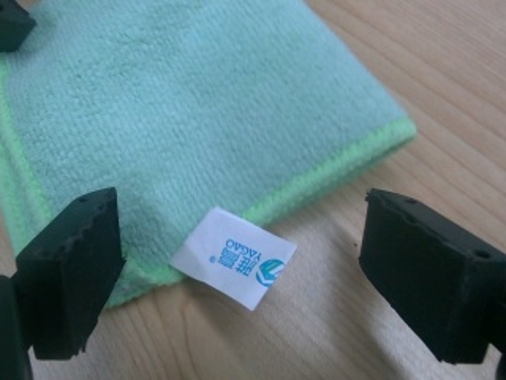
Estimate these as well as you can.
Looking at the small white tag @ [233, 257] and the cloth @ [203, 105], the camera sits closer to the small white tag.
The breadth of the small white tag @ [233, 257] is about 2.8 cm.
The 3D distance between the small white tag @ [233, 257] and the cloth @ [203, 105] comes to 5.4 cm.
